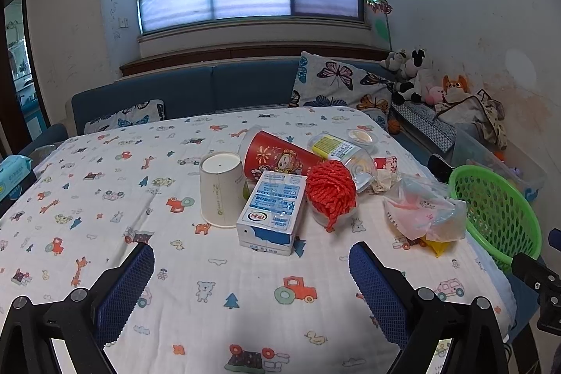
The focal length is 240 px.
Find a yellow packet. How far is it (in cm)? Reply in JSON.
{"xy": [436, 247], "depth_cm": 22.9}
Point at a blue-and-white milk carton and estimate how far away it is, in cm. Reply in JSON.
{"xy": [274, 216], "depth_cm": 27.0}
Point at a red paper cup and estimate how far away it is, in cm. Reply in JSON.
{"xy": [277, 159], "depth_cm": 33.5}
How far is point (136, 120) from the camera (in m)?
1.25
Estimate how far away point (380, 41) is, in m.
1.49
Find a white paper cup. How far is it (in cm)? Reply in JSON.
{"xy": [221, 188], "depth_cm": 28.4}
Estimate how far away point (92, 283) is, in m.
0.23
